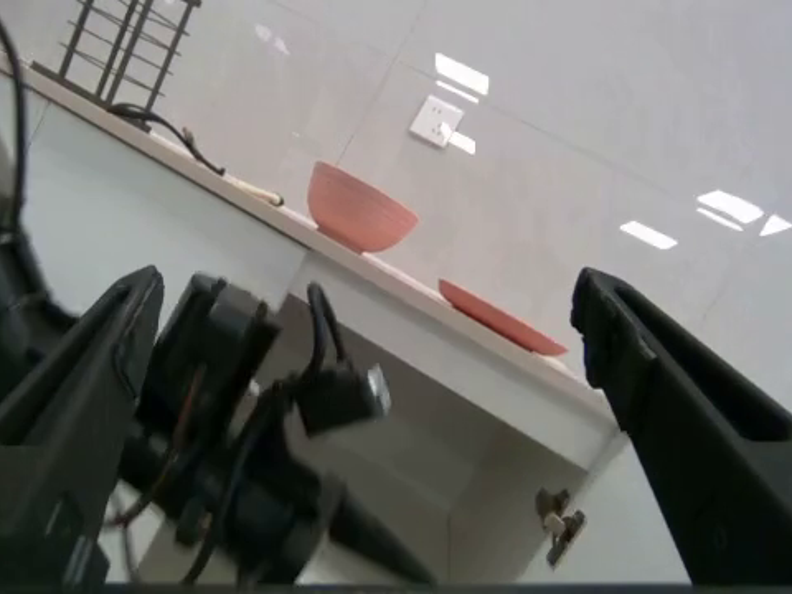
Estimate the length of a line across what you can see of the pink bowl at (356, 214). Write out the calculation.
Real size ≈ 12.6 cm
Opposite edges: (309, 190), (401, 238)
Size in the image = √((401 - 309)² + (238 - 190)²) = 104 px
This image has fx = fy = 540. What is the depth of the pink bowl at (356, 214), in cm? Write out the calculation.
Distance = focal length × real size / size in the image = 540 × 12.6 / 104 = 65.4 cm
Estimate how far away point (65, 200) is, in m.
0.660
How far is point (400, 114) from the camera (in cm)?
116.2
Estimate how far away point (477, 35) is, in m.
1.119
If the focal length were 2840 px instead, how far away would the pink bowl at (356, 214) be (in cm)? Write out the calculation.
Distance = focal length × real size / size in the image = 2840 × 12.6 / 104 = 344.1 cm
